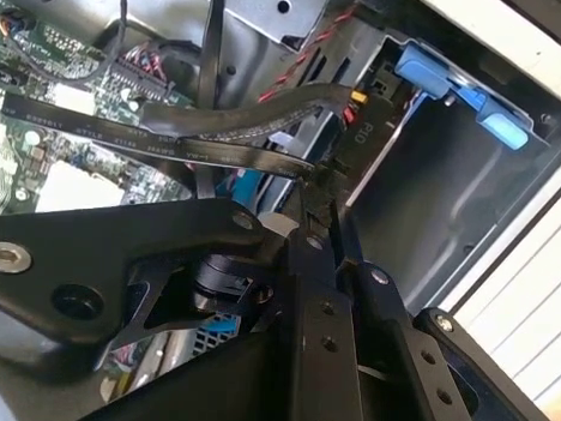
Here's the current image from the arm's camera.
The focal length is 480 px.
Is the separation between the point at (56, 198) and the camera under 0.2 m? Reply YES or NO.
NO
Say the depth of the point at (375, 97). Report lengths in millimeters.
145 mm
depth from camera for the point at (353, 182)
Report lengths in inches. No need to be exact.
6 in
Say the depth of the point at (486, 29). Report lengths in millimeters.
126 mm
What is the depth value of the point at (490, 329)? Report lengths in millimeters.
392 mm
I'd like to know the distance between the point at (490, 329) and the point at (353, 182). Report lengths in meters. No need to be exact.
0.31 m
